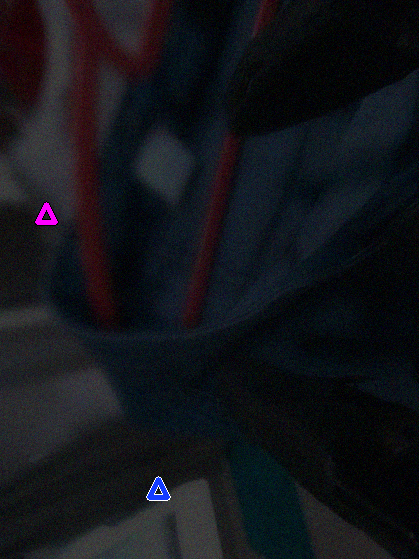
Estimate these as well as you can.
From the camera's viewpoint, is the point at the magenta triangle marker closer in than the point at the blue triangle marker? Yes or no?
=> Yes.
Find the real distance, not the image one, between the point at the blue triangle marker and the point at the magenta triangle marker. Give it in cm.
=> 84.3 centimetres.
